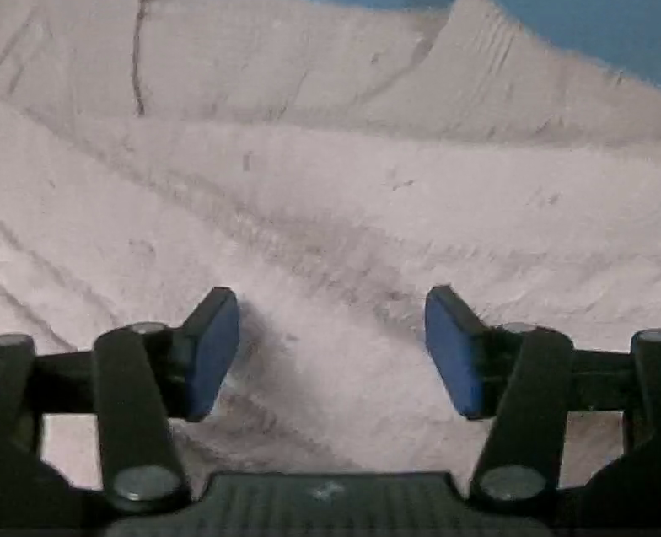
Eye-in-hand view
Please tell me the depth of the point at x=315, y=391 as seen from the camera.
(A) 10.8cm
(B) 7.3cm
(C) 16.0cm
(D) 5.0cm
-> C
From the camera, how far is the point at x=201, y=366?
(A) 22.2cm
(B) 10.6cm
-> B
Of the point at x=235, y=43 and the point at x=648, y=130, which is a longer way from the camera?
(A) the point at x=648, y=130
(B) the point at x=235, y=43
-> B
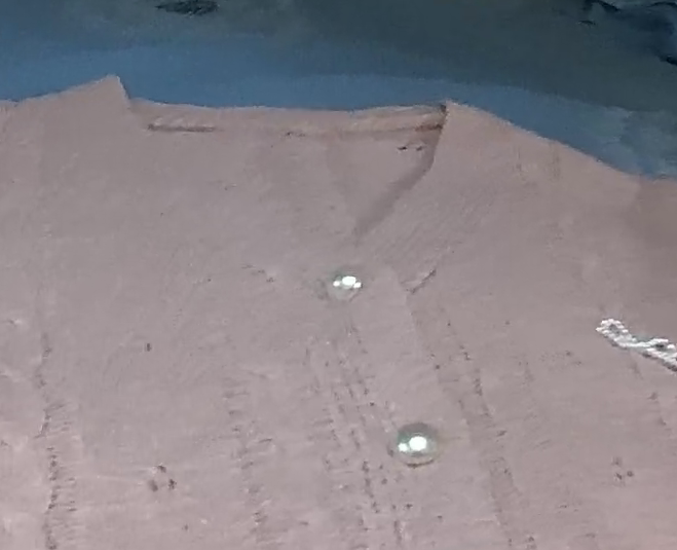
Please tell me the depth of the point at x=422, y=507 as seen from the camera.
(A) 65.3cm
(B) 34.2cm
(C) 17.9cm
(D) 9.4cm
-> C
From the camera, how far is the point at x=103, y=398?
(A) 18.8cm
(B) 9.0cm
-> A
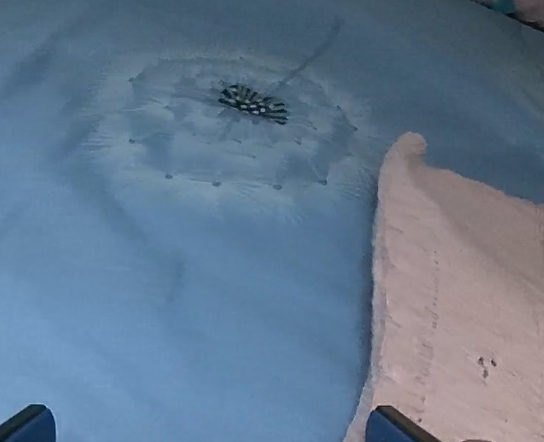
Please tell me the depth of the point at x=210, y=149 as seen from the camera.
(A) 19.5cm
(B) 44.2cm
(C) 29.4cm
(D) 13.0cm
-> C
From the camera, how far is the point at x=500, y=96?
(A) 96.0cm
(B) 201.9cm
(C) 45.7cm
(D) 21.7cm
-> C
